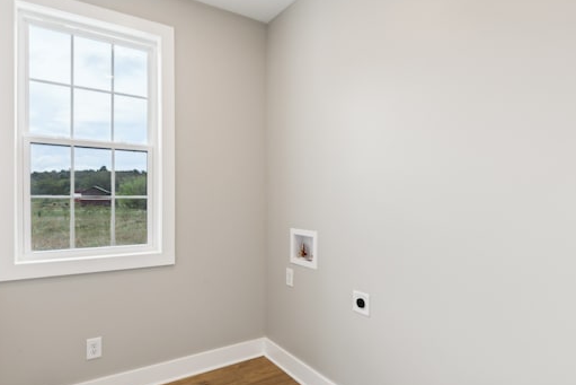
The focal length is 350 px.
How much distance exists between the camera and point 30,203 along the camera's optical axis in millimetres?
1924

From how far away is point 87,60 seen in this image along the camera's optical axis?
2.14m

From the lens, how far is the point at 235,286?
102 inches

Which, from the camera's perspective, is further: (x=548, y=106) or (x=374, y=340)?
(x=374, y=340)

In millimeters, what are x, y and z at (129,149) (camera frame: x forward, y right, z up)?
(2253, -1048, 279)

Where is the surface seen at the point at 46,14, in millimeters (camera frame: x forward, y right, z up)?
(1977, -1380, 1014)

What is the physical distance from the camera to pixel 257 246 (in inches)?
106

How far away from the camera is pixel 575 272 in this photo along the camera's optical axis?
45.2 inches

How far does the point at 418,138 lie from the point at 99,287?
1.99m

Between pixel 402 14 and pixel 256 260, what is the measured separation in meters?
1.87

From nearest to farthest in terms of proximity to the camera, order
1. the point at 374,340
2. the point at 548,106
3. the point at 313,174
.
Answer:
the point at 548,106, the point at 374,340, the point at 313,174

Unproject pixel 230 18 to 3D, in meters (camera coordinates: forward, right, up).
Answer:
(2.59, -0.43, 1.27)

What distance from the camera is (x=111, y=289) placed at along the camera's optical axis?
82.5 inches

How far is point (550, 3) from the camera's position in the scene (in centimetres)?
123

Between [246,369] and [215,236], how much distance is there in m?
0.99

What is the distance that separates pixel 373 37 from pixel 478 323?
57.6 inches

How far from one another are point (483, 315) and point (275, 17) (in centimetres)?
237

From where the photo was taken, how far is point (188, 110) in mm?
2401

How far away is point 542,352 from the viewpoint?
1.21 m

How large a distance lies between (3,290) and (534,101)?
2.60 meters

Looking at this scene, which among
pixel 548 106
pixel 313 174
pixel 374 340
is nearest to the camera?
pixel 548 106

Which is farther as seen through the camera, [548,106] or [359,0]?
[359,0]
